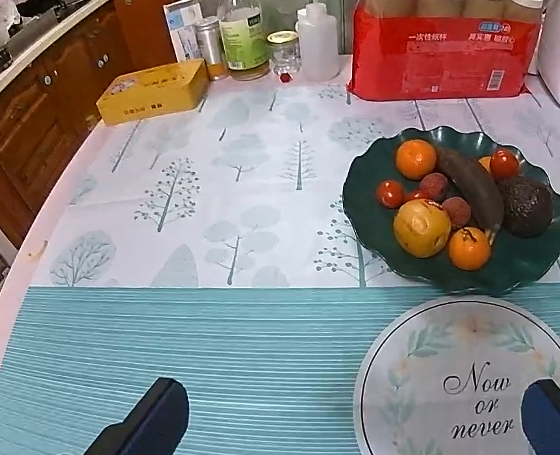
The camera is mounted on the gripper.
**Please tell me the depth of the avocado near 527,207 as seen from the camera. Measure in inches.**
It's 13.0 in away.

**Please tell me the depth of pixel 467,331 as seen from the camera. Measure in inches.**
It's 12.2 in away.

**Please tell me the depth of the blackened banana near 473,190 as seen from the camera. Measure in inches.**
It's 14.0 in away.

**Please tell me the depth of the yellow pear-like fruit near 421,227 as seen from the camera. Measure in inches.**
It's 13.1 in away.

